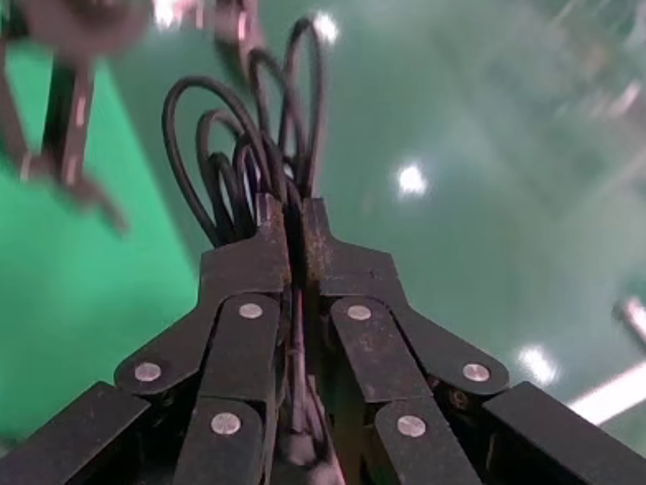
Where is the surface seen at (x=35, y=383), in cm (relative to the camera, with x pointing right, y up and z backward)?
(-18.4, -9.0, -44.5)

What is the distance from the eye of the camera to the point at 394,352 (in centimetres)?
10.8

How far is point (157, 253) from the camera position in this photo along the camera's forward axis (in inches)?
22.95

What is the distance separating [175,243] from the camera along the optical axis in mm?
604

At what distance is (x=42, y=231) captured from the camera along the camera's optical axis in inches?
20.50

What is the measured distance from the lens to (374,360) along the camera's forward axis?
10.6cm

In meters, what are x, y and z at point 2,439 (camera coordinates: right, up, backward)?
(-0.189, -0.116, -0.410)

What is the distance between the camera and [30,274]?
0.49 metres

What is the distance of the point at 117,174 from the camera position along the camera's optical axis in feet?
2.00

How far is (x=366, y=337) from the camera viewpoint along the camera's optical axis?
0.11 m

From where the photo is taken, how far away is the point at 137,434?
0.300 feet
